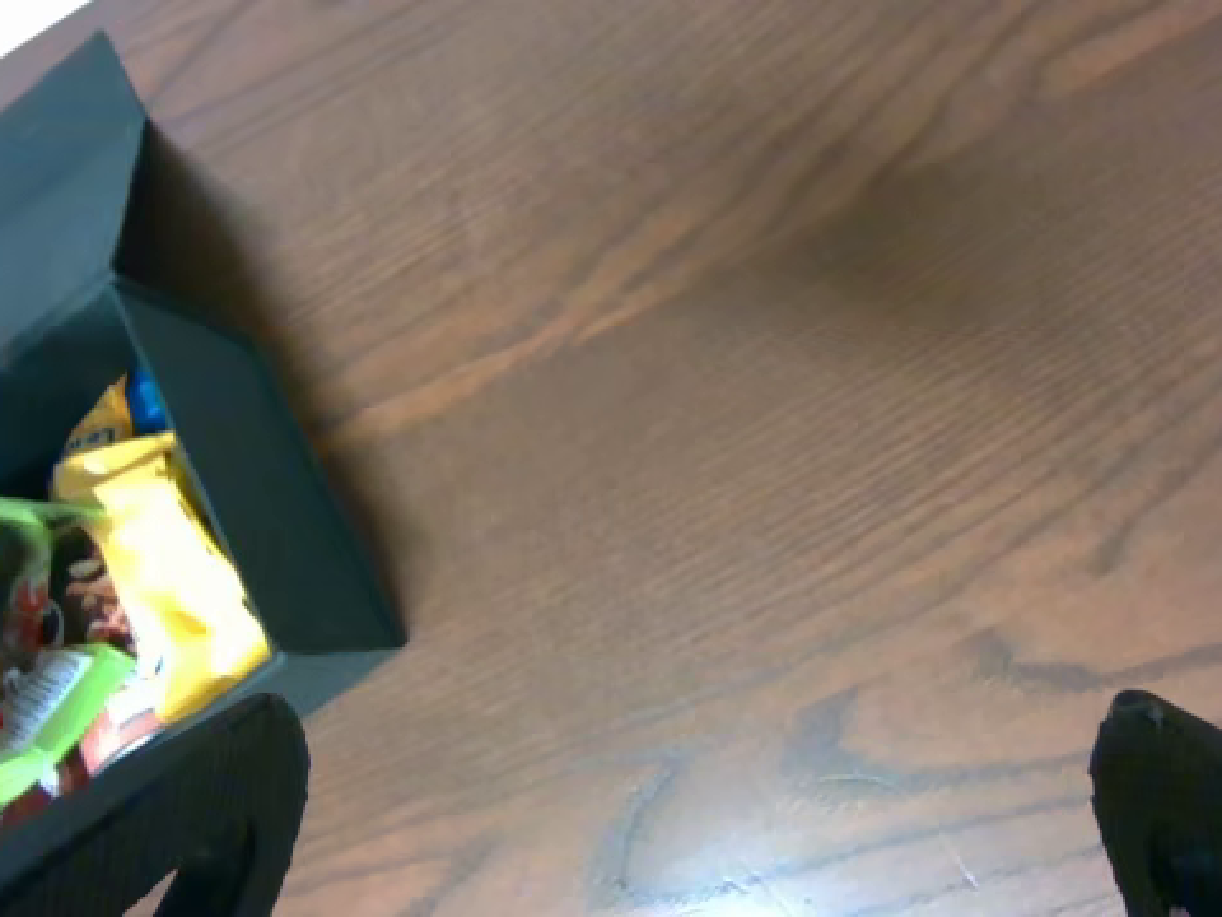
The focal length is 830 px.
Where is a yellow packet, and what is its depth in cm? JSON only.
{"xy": [199, 638], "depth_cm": 30.7}
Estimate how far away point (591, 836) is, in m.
0.327
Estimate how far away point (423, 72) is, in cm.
41.9
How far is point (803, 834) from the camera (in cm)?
30.8
